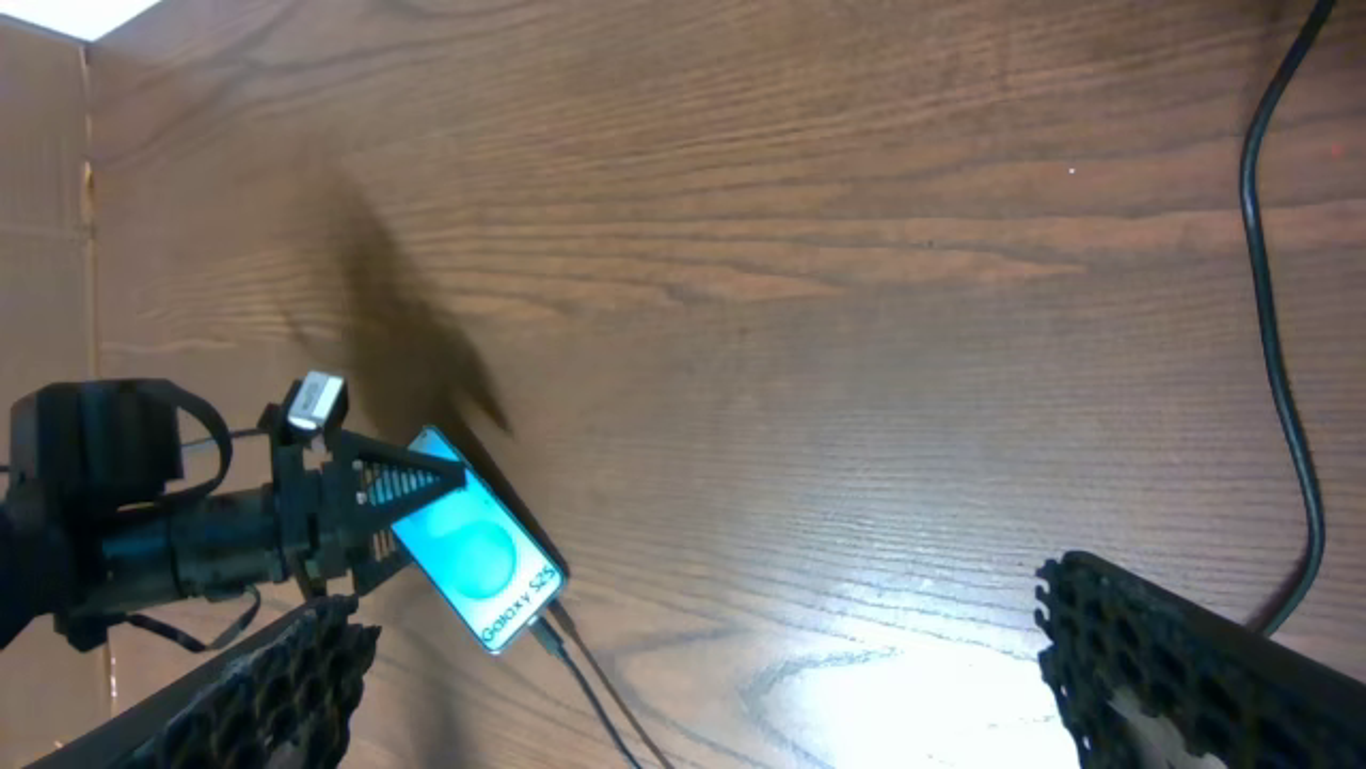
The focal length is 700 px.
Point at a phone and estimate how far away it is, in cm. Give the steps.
Position in the image: (496, 575)
Edge pixels: (426, 571), (503, 504)
Apparent span = √((503 - 426)² + (571 - 504)²) = 102 px
Real span ≈ 6.2 cm
Depth = focal length · real span / apparent span = 700 · 6.2 / 102 = 42.5 cm
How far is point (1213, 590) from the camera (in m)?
0.276
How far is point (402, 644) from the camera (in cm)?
52.4
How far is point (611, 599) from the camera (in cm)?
42.5
